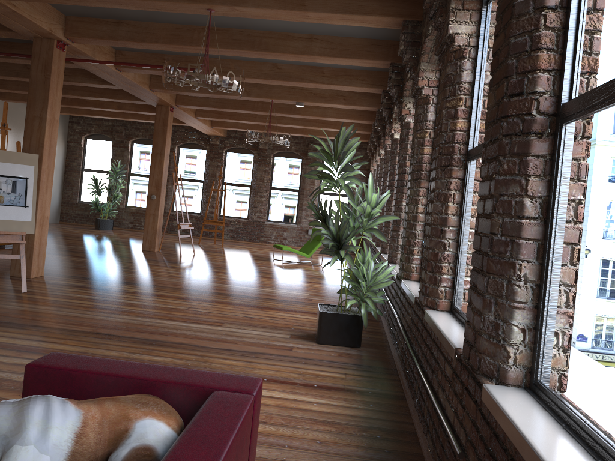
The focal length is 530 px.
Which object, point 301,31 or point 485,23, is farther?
point 301,31

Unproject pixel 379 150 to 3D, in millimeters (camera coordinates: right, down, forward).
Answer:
(1460, -1122, 10734)

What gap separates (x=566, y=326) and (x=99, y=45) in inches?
301

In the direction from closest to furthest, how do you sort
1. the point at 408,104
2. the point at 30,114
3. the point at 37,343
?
the point at 37,343, the point at 408,104, the point at 30,114

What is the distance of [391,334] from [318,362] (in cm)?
125

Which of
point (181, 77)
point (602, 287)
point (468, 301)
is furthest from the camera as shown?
point (181, 77)

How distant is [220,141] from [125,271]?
830 centimetres

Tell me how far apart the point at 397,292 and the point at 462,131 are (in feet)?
7.37

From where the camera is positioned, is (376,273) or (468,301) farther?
(376,273)

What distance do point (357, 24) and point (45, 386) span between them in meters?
4.40

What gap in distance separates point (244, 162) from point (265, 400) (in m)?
13.1

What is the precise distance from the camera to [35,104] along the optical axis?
682cm

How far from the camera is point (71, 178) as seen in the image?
16.4m

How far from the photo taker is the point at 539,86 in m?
1.95

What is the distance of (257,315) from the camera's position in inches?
235

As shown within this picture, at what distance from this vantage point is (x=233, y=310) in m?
6.09

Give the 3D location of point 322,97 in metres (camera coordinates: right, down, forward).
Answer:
(0.26, -1.93, 9.48)

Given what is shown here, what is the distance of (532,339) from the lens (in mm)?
1946

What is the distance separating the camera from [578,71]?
1.88 metres

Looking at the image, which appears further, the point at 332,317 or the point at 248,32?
the point at 248,32

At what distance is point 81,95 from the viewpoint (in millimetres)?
11336

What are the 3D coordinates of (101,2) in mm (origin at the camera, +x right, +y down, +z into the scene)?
(-2088, -2064, 5385)

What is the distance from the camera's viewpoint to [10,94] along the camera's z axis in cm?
1299
